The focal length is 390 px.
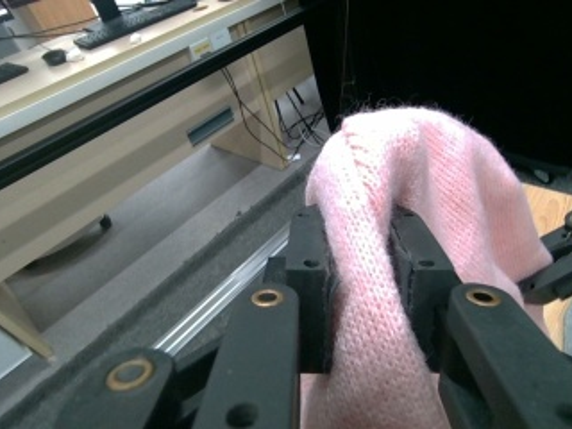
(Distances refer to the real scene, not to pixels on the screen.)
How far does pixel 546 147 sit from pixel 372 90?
26.33 inches

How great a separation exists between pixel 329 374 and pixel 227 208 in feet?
5.36

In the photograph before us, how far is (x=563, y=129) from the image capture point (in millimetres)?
1209

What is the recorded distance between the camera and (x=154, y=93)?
3.070 feet

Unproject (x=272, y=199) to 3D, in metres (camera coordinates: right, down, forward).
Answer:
(-0.054, -0.065, 1.675)

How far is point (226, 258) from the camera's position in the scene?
147.3 centimetres

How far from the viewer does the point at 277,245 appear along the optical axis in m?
1.45

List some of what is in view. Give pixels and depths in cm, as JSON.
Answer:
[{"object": "pink beanie", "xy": [417, 206], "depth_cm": 11.5}]

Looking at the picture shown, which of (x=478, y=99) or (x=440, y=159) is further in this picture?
(x=478, y=99)

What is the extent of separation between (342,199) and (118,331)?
4.665ft

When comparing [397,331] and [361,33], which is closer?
[397,331]

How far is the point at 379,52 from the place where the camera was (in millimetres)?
1509

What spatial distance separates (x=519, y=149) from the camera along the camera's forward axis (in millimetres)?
1373

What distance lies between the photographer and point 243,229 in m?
1.57

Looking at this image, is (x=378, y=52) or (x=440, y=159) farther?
(x=378, y=52)

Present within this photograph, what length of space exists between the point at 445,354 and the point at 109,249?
5.841ft

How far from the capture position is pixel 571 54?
1.07m

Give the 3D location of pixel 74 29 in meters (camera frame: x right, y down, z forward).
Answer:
(-0.790, -0.694, 1.503)
